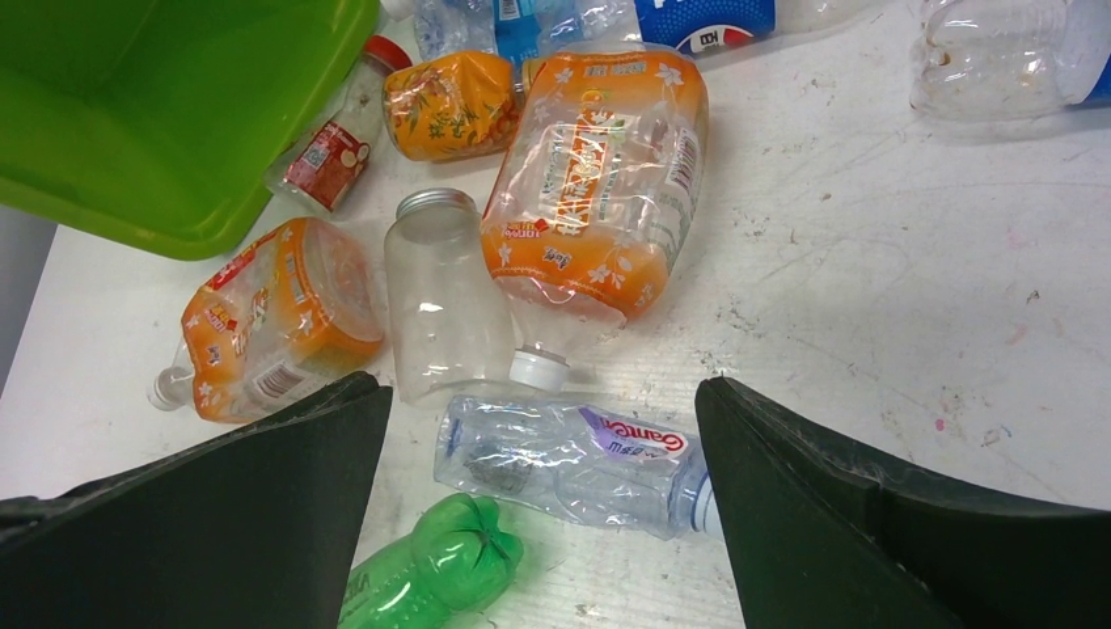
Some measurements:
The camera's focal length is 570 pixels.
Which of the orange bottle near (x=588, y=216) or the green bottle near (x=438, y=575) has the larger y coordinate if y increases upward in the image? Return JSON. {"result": "the orange bottle"}
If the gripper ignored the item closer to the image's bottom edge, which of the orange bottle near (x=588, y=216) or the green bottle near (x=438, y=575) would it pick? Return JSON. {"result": "the orange bottle"}
